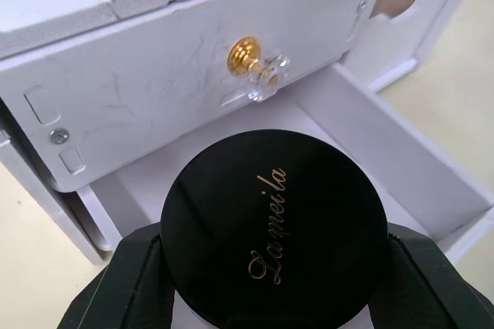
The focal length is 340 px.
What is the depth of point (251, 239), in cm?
7.7
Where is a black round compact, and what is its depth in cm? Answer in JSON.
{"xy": [274, 235], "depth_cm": 7.7}
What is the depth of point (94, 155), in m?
0.11
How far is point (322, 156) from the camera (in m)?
0.09
